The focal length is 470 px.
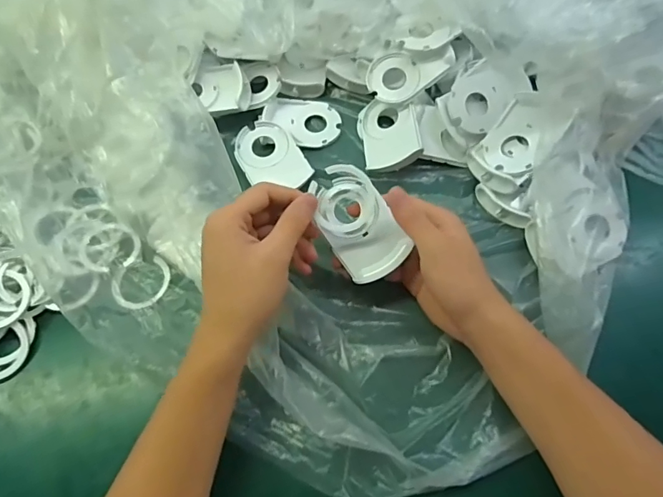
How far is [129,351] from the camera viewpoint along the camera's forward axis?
14.79 inches

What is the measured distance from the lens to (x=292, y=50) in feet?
1.628

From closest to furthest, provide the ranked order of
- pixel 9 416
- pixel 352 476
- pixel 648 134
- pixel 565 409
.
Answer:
pixel 565 409 → pixel 352 476 → pixel 9 416 → pixel 648 134

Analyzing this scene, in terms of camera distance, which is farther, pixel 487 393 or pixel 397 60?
pixel 397 60

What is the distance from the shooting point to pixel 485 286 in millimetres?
329

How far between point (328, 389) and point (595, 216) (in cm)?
26.7

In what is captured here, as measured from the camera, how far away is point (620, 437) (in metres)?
0.290

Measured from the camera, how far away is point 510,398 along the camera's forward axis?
0.334 metres

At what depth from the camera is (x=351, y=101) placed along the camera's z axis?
493 mm

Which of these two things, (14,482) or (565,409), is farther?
(14,482)

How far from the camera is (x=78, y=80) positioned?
0.415m

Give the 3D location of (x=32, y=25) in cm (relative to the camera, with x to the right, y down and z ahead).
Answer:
(-26.4, -19.8, 40.0)

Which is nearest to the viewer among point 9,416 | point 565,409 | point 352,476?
point 565,409

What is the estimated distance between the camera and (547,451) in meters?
0.323

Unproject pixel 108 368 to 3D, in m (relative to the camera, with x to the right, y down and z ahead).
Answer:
(-0.184, 0.097, 0.397)

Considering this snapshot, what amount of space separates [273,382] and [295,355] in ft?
0.102

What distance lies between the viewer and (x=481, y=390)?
357mm

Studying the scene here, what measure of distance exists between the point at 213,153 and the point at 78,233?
5.72 inches

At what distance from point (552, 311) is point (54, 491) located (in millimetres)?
398

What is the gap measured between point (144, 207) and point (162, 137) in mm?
65

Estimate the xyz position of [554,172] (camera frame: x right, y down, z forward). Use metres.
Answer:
(0.191, -0.066, 0.391)

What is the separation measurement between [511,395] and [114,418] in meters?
0.300
